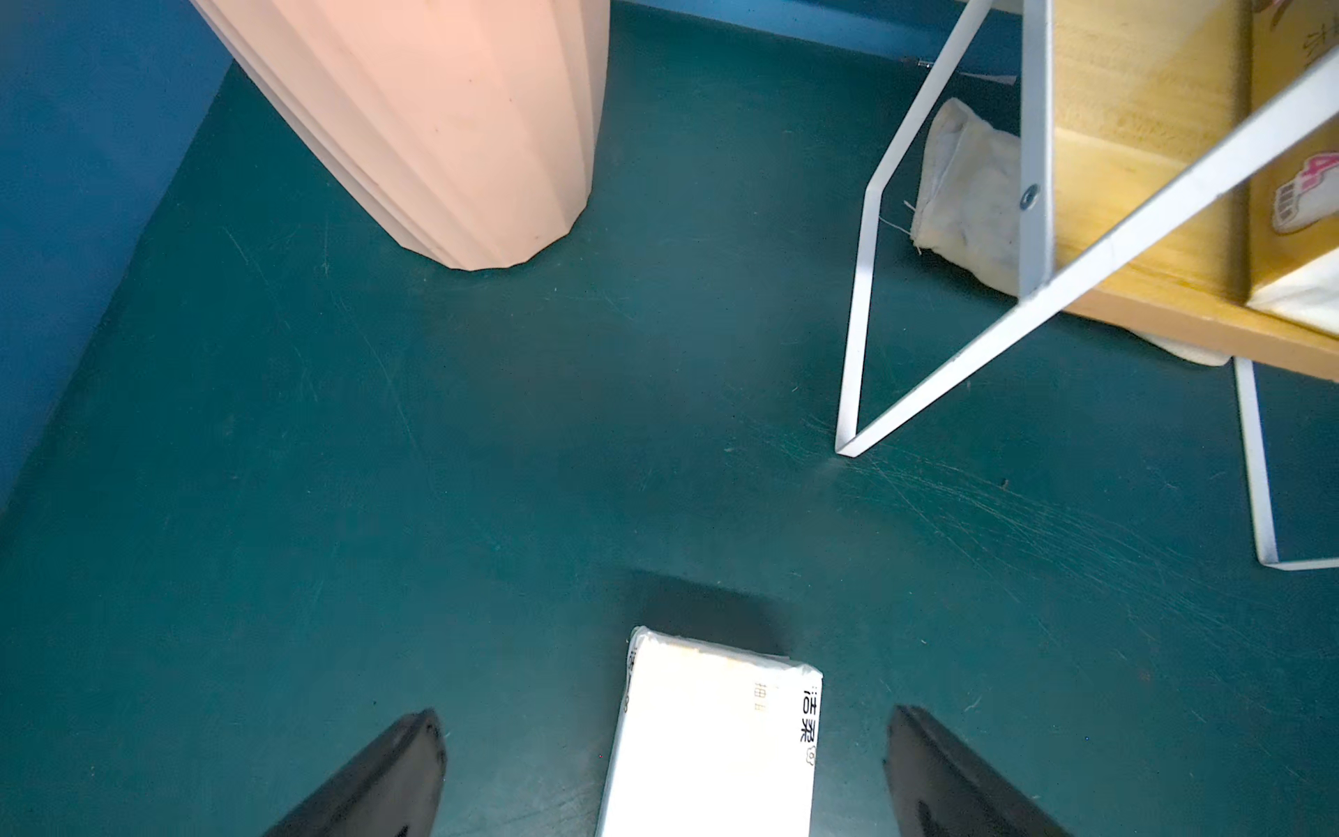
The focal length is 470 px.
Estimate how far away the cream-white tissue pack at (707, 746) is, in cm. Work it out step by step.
Actual span ~ 8.6 cm
Endpoints: (617, 731), (814, 765)
Span in the image = sqrt((814 - 617)**2 + (765 - 731)**2) = 200 px
Distance from the camera = focal length * actual span / span in the image = 470 * 8.6 / 200 = 20.2 cm
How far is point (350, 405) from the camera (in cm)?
27.3
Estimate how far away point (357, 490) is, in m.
0.26
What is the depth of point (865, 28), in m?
0.36
